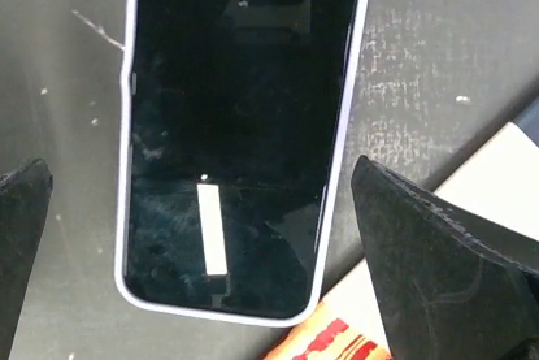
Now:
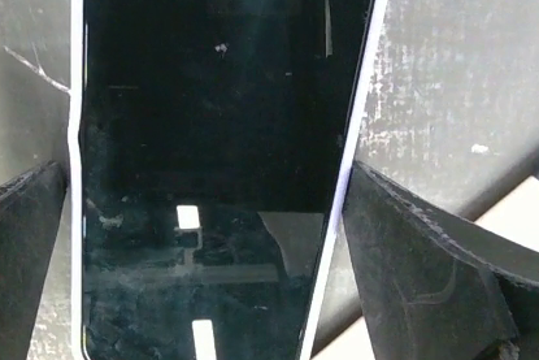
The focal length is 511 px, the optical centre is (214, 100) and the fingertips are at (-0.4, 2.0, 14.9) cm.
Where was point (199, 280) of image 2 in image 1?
[224, 209]
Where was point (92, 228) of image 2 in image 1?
[137, 159]
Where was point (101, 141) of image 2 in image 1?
[148, 81]
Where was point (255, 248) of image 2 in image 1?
[272, 181]
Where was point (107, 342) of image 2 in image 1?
[144, 268]
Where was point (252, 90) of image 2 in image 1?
[268, 39]
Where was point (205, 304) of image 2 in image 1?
[230, 233]
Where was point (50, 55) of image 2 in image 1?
[109, 17]
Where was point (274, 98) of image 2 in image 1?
[285, 46]
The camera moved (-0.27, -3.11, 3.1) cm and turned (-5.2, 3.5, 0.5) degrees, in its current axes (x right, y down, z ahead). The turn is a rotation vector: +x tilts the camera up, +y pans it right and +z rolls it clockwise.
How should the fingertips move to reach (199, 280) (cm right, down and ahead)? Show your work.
In image 1: (224, 209)
Lens distortion: small
Without the rotation = (224, 209) rotated by (5.2, -3.5, -0.5) degrees = (194, 161)
Disparity in y = 161 - 280 = -119 px
Pixels from centre = 161 - 100 = 61 px
Depth = (focal length × move down - pixels from centre × move ahead) / disparity = (511 × (-3.11) - 61 × 3.1) / (-119) = (-1589.21 - 189.1) / (-119) = -1778.31 / (-119) = 14.9 cm
Right of the camera = (x - centre x) × depth / focal length = (199 - 214) × 14.9 / 511 = -0.4 cm
Down from the camera = (y - centre y) × depth / focal length = (280 - 100) × 14.9 / 511 = 5.2 cm
From the fingertips = (right, down, depth) - fingertips = (-0.4, 5.2, 14.9) - (-0.4, 2.0, 14.9) = (0.0, 3.2, 0.0) cm
Between the fingers? no
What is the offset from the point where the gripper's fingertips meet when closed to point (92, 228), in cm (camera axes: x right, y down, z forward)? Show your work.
In image 1: (137, 159)
Lens distortion: small
Without the rotation = (137, 159) rotated by (5.2, -3.5, -0.5) degrees = (106, 114)
Disparity in y = 114 - 228 = -114 px
Pixels from centre = 114 - 100 = 14 px
Depth = (focal length × move down - pixels from centre × move ahead) / disparity = (511 × (-3.11) - 14 × 3.1) / (-114) = (-1589.21 - 43.4) / (-114) = -1632.61 / (-114) = 14.3 cm
Right of the camera = (x - centre x) × depth / focal length = (92 - 214) × 14.3 / 511 = -3.4 cm
Down from the camera = (y - centre y) × depth / focal length = (228 - 100) × 14.3 / 511 = 3.6 cm
From the fingertips = (right, down, depth) - fingertips = (-3.4, 3.6, 14.3) - (-0.4, 2.0, 14.9) = (-3.0, 1.6, -0.6) cm
Between the fingers? maybe
